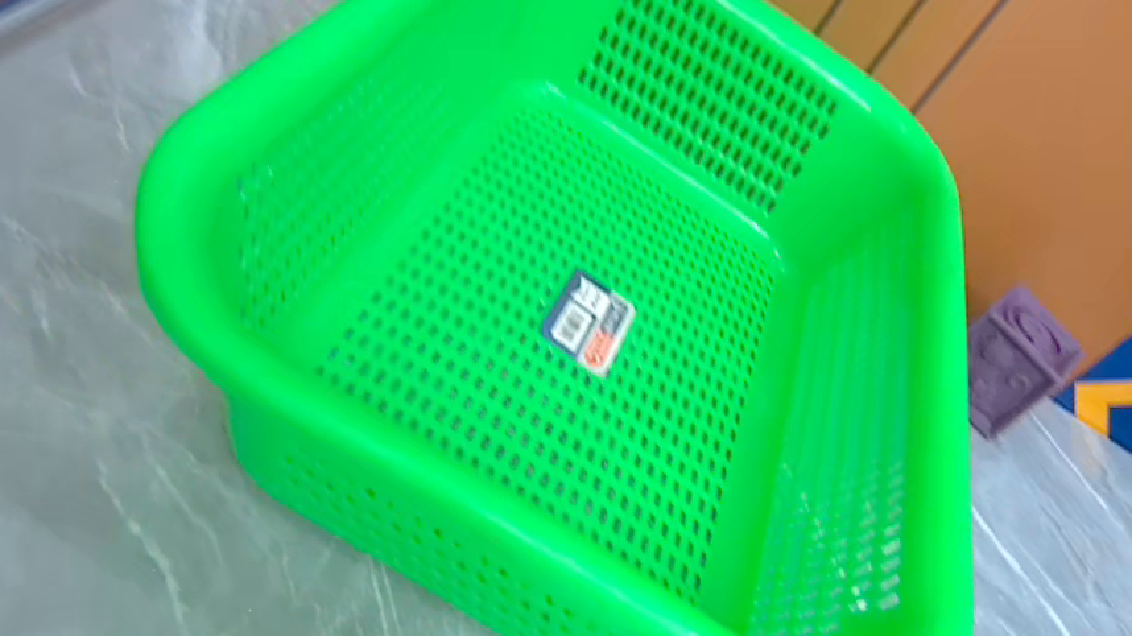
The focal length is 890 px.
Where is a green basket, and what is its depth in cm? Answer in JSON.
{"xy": [552, 238], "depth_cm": 43.1}
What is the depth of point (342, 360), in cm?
33.3
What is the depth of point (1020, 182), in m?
0.54
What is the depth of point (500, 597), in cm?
26.7
